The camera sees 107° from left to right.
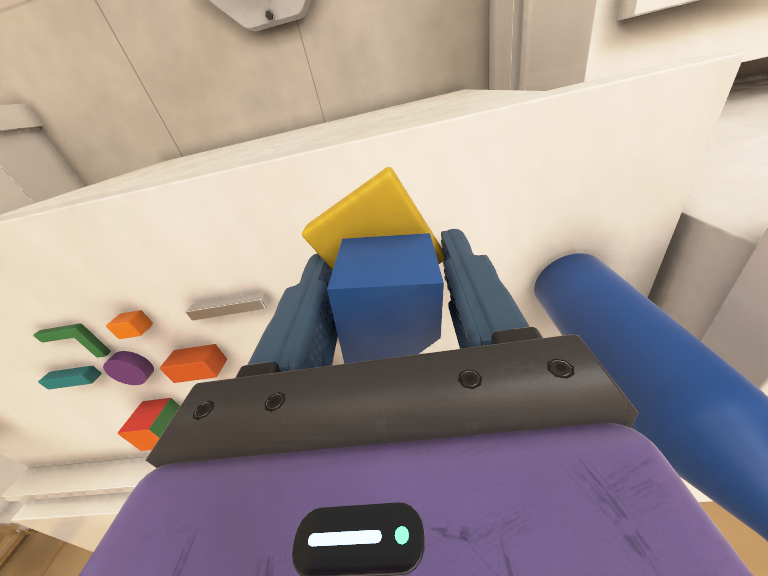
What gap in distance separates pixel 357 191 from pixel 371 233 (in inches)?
0.75

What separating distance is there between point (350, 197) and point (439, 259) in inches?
1.98

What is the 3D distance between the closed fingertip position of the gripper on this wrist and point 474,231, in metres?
0.148

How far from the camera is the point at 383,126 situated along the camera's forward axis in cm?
45.9

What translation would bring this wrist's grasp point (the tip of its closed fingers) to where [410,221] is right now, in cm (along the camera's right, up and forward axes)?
(0.9, 1.7, -2.6)

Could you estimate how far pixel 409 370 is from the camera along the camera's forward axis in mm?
64

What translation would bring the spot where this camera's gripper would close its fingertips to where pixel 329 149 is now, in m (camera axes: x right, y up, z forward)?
(-0.046, 0.099, 0.077)

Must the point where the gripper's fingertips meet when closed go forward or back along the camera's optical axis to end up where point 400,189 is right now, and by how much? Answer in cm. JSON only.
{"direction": "back", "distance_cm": 3.4}

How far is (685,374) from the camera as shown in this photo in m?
0.164

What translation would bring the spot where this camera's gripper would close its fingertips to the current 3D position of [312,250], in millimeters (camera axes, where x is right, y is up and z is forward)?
(-73, 24, 129)

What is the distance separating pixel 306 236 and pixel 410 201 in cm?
4.9

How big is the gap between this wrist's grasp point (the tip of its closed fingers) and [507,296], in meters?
0.073

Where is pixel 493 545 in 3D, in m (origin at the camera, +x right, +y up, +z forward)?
(0.014, -0.034, 0.038)

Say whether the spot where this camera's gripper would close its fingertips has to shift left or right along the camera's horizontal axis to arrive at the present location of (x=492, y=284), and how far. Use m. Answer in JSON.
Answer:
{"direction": "right", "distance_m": 0.035}

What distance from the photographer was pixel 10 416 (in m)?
0.458

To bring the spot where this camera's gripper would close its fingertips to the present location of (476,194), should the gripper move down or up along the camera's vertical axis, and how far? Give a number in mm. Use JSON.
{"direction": "up", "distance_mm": 69}

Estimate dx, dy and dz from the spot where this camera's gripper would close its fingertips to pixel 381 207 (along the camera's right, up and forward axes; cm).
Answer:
(-0.3, 2.2, -3.0)

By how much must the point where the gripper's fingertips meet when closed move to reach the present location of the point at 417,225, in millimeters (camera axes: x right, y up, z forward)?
(13, 15, -25)

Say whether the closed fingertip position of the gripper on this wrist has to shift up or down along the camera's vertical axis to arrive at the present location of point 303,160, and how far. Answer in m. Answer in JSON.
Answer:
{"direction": "up", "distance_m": 0.092}

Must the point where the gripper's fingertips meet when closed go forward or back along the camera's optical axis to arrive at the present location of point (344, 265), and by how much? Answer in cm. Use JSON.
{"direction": "back", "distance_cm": 4.1}
